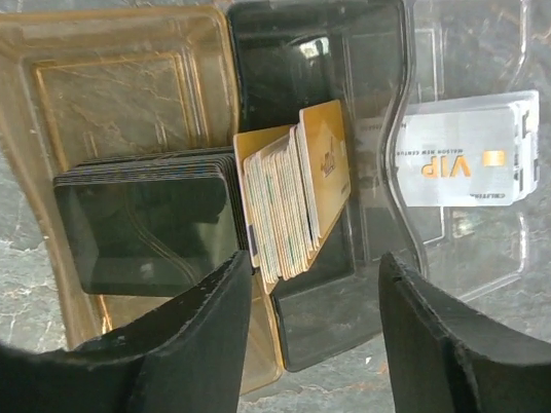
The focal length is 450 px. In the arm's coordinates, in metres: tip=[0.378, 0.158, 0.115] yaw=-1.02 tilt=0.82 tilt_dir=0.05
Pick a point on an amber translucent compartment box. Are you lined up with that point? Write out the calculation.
Amber translucent compartment box: at (108, 83)
Spot straight below the gripper: (274, 234)
Error right in the image ≈ -0.055 m
Error up in the image ≈ 0.063 m
Image right, in the arm's axes = (cos(yaw), sin(yaw)) = (cos(-1.02), sin(-1.02)) = (0.523, -0.852)
Image up, in the arm's axes = (-sin(yaw), cos(yaw)) = (0.852, 0.523)
Move = error right * image right + error up * image up = -0.055 * (0.523, -0.852) + 0.063 * (0.852, 0.523) = (0.025, 0.080) m
Target = tip + move = (0.378, 0.158) + (0.025, 0.080) = (0.403, 0.238) m
Distance to move = sqrt(0.025^2 + 0.080^2) = 0.084 m
Lined up (within 0.02 m)? 0.084 >= 0.02, so no
